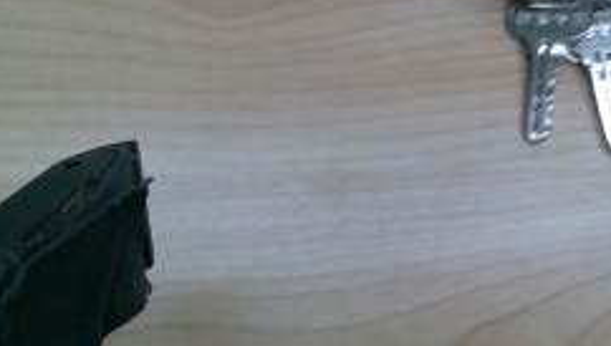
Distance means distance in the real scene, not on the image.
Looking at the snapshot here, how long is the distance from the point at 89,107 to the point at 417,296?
0.09 m

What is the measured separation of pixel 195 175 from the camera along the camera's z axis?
137mm

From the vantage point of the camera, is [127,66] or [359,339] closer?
[359,339]

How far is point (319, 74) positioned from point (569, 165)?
7.1cm

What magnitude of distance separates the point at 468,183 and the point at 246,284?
6.0 cm

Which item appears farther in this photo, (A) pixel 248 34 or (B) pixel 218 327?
(A) pixel 248 34

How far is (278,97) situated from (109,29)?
0.164 ft

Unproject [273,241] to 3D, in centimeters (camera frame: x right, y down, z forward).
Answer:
(-0.7, 1.6, 13.1)

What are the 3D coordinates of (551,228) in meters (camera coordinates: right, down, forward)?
(0.062, 0.014, 0.133)

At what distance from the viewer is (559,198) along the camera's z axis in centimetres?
13.6

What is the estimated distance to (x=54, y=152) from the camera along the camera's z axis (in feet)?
0.46

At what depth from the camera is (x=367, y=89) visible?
0.15 m

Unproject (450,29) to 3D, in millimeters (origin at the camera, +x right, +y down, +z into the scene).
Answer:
(43, -42, 155)

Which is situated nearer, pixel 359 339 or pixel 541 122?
pixel 359 339

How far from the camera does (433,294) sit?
127 mm

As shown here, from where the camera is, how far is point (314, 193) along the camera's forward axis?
13.6cm

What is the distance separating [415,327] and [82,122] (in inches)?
3.73

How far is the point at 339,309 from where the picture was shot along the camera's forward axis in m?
0.12

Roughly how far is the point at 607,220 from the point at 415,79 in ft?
0.20

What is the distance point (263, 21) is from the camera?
0.15m

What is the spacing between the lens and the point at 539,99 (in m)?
0.15
